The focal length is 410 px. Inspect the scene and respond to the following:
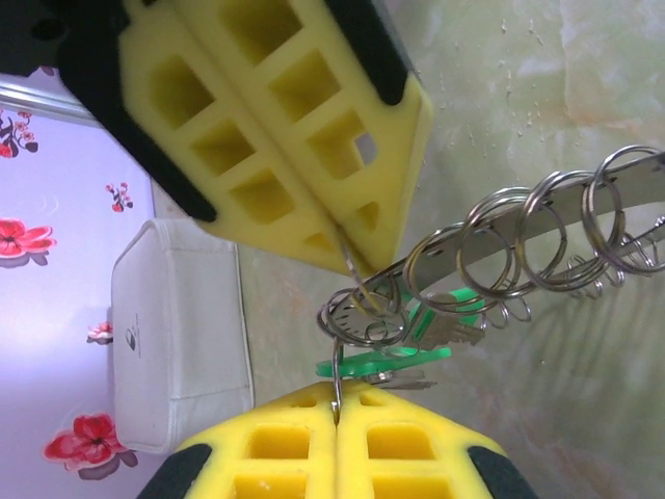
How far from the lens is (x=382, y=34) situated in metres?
0.062

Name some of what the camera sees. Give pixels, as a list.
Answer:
- silver keyring [364, 317]

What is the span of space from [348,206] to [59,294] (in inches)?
27.53

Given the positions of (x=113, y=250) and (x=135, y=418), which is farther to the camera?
(x=113, y=250)

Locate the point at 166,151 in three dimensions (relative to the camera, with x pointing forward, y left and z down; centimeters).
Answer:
(7.6, 3.1, -1.8)

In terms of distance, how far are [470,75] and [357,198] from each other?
223 millimetres

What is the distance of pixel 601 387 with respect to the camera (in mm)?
194

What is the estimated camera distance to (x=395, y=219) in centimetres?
7.8

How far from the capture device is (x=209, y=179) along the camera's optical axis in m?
0.078

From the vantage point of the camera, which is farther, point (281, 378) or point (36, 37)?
point (281, 378)

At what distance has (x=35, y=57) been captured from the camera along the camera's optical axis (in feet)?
0.285

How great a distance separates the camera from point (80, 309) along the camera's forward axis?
633mm

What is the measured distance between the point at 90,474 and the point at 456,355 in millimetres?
550

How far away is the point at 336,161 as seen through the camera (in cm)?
7.7

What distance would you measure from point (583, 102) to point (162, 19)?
0.213m

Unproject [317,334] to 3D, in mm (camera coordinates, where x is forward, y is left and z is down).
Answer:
(367, 14, 76)

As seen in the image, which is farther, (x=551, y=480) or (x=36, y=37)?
(x=551, y=480)

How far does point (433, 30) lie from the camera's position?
281 mm
